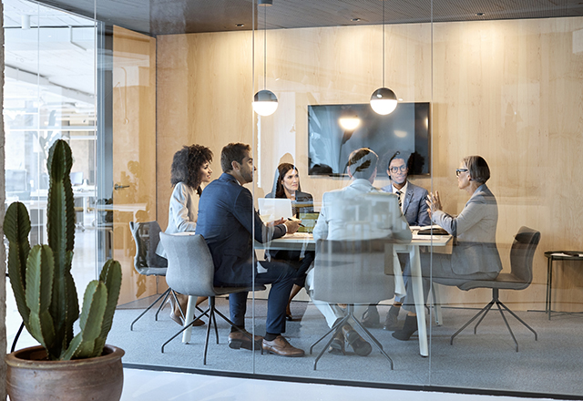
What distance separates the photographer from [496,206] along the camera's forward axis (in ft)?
10.7

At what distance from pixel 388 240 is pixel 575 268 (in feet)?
3.50

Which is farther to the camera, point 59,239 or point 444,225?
point 444,225

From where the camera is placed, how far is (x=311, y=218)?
11.1 ft

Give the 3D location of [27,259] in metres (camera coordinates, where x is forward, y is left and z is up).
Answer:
(2.45, 1.13, -0.25)

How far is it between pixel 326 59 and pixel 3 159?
1.84 meters

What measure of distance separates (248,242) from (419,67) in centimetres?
145

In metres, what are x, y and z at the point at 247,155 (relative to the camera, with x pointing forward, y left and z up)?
(3.50, 0.27, 0.28)

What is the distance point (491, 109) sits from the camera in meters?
3.28

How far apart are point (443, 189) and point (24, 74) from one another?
3.45 metres

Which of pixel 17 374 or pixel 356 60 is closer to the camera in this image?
pixel 17 374

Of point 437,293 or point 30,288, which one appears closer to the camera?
point 30,288

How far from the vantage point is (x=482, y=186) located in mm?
3279

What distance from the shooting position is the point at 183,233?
3.60 m

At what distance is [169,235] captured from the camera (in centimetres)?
362

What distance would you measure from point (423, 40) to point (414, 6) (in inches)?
8.0

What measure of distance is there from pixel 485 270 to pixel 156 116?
225 cm

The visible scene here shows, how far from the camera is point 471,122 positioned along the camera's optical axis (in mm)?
3281

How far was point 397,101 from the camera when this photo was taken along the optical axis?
3312 mm

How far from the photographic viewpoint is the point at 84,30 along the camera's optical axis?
3984 millimetres

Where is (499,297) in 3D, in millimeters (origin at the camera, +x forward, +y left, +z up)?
(3283, -1192, -556)
